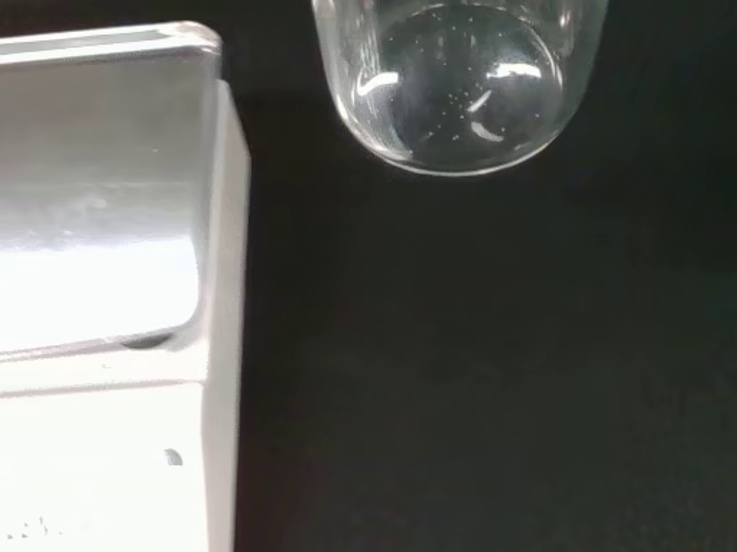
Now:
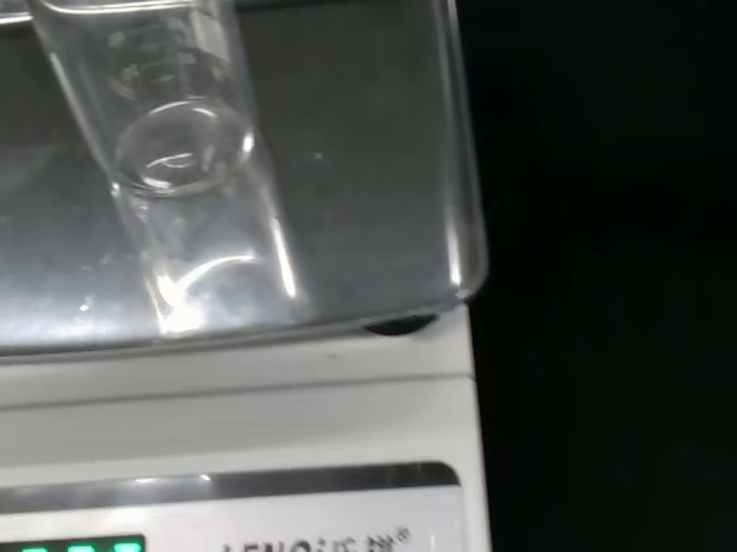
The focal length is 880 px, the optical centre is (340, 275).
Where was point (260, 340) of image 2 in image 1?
[45, 355]
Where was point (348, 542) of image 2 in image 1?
[102, 505]
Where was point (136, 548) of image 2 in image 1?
out of view
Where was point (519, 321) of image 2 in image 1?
[283, 324]
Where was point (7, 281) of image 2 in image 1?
out of view
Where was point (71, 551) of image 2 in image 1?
out of view
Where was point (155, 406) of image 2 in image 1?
out of view
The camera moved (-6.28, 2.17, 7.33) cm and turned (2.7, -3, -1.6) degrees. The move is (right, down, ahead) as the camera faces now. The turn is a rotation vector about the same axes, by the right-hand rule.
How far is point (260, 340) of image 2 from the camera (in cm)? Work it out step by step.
In image 1: (45, 355)
Lens distortion: small
With the camera's turn undone = (45, 355) rotated by (-2.7, 3, 1.6) degrees = (91, 388)
Shift in x = 91 - 260 = -169 px
Pixels from centre = 91 - 340 = -249 px
Depth = (focal length * move right - pixels from centre * move ahead) / shift = (880 * (-6.28) - (-249) * 7.33) / (-169) = (-5526.4 - (-1825.17)) / (-169) = -3701.23 / (-169) = 21.9 cm
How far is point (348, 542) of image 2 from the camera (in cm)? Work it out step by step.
In image 1: (102, 505)
Lens distortion: small
With the camera's turn undone = (102, 505) rotated by (-2.7, 3, 1.6) degrees = (141, 540)
Shift in x = 141 - 348 = -207 px
Pixels from centre = 141 - 340 = -199 px
Depth = (focal length * move right - pixels from centre * move ahead) / shift = (880 * (-6.28) - (-199) * 7.33) / (-207) = (-5526.4 - (-1458.67)) / (-207) = -4067.73 / (-207) = 19.7 cm
